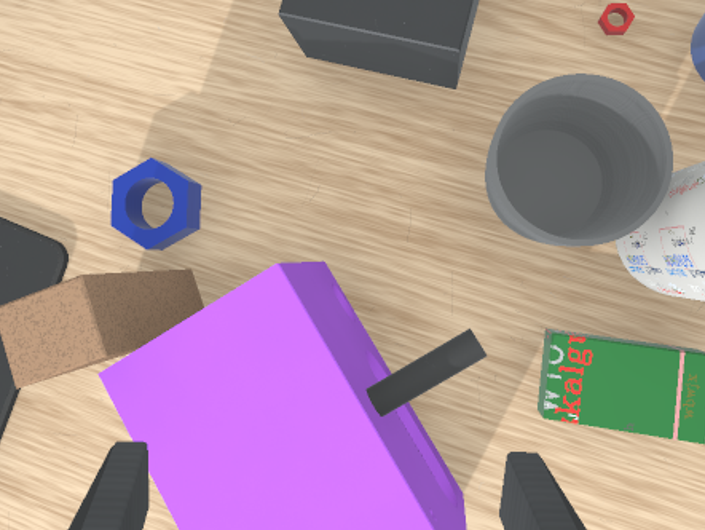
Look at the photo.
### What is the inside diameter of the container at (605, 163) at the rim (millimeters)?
56

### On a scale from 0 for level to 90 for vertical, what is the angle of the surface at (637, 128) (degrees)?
89

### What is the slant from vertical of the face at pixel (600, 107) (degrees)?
2

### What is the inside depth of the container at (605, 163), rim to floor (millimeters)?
83

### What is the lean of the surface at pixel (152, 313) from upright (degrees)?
0

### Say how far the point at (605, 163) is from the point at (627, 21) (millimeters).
66

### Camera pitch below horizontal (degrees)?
83

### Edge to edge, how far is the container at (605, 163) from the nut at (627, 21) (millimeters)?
47

